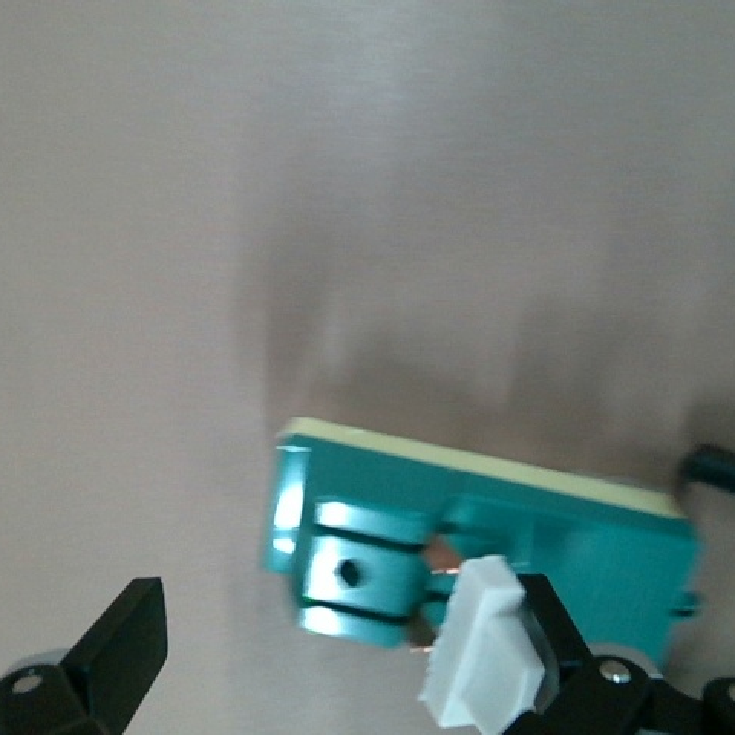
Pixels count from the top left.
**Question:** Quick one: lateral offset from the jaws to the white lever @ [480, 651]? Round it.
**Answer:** Right 3 centimeters.

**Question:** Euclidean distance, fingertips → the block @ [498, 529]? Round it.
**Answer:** 5 centimeters.

